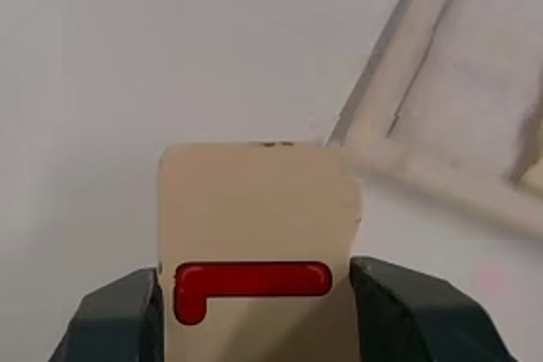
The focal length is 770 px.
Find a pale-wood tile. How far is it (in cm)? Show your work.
Position in the image: (257, 273)
Edge pixels: (161, 272), (346, 272)
Size in the image = 346 − 161 = 185 px
True size ≈ 2.4 cm
Distance from the camera = focal length × true size / size in the image = 770 × 2.4 / 185 = 10.0 cm
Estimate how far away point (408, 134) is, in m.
0.168
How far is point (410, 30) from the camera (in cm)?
18.1
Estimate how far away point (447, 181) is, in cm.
16.2
